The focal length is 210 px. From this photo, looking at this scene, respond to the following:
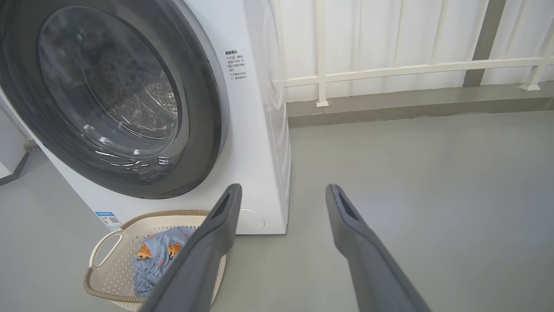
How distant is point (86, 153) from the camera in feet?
1.518

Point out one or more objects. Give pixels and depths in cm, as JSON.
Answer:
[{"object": "basket", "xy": [108, 268], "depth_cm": 48.9}, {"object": "white railing", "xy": [390, 69], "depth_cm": 113.0}]

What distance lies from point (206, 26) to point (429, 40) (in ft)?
4.033

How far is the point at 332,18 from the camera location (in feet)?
3.475

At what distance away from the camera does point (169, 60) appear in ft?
1.106

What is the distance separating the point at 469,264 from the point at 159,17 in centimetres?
78.4

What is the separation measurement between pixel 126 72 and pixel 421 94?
4.528 ft

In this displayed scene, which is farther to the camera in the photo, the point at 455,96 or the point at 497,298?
the point at 455,96

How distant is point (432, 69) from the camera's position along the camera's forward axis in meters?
1.096

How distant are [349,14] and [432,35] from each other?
44.0 centimetres

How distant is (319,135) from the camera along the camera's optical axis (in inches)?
43.55

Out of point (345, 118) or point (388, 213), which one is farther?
point (345, 118)

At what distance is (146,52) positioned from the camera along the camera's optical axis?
385 millimetres

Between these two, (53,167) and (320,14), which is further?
(53,167)

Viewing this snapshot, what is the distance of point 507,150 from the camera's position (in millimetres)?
802

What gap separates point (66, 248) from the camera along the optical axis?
681 millimetres

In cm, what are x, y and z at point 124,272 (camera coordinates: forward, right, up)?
(52.3, -37.6, -28.8)

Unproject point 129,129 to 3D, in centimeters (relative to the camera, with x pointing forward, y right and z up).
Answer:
(50.6, -34.7, 6.4)
